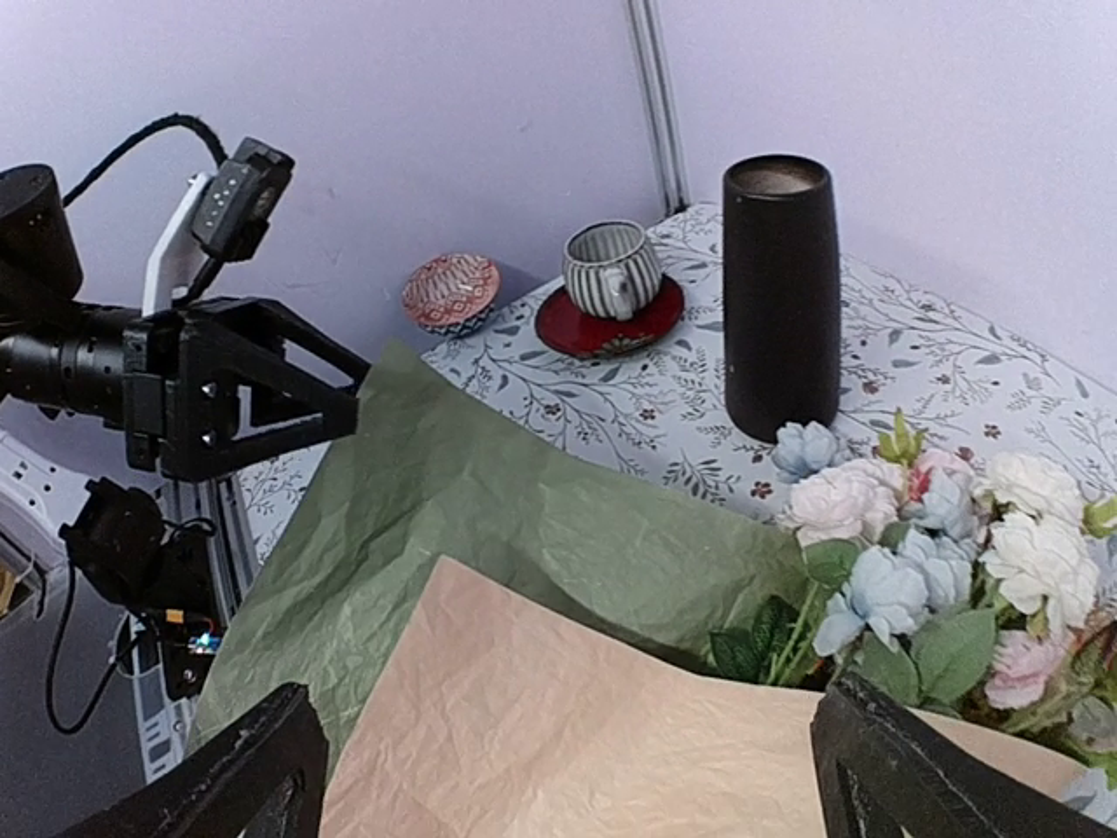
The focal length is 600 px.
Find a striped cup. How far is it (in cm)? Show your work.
Pixel: (611, 266)
Edge pixels: (564, 270), (660, 270)
Span in pixels = 660 − 564 = 96 px
True span ≈ 9.7 cm
Depth = focal length × true span / span in pixels = 600 × 9.7 / 96 = 60.6 cm
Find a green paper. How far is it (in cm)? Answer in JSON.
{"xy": [437, 475], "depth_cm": 32.5}
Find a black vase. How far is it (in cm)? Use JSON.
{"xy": [781, 271], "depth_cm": 35.0}
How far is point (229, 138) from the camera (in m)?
0.489
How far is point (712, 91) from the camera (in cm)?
64.6
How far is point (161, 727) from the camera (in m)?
0.380
